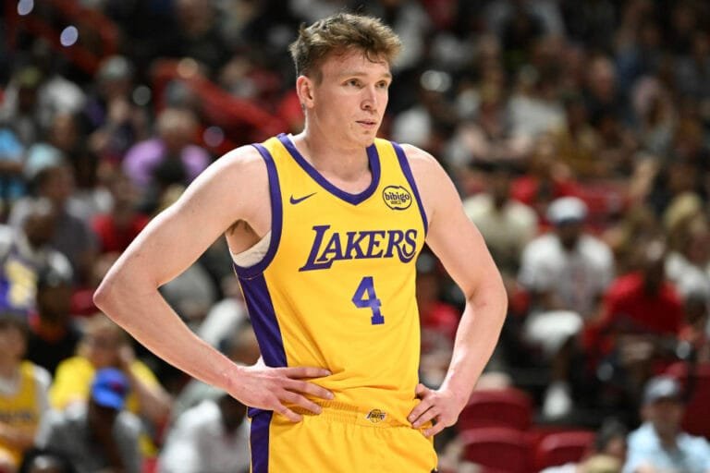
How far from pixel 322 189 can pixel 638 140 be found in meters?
21.7

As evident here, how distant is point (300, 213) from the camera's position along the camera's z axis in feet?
23.8

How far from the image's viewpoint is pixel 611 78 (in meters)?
29.8

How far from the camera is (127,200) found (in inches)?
779

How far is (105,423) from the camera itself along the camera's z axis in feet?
47.8

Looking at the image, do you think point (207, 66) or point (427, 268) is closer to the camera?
point (427, 268)

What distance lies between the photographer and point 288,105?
2561 cm

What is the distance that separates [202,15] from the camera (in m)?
26.9

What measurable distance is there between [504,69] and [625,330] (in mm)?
10439

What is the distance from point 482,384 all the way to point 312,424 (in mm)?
11268

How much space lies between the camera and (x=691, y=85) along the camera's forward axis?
3109cm

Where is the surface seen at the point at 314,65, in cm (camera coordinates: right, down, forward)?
(-12, -50, 750)

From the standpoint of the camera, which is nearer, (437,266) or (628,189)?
(437,266)

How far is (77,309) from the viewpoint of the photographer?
18406 millimetres

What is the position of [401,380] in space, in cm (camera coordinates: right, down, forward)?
(14, 42, 738)

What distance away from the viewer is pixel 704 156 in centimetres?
2745

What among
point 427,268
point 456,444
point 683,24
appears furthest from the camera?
point 683,24

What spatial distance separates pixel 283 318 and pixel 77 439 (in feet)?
24.4

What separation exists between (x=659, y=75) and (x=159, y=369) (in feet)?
44.3

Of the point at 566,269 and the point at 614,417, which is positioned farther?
the point at 566,269

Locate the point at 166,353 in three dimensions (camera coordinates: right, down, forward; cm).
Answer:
(-52, 33, 711)

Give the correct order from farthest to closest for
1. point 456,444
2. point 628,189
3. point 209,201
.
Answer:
point 628,189 → point 456,444 → point 209,201

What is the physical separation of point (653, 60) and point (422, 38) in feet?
10.9
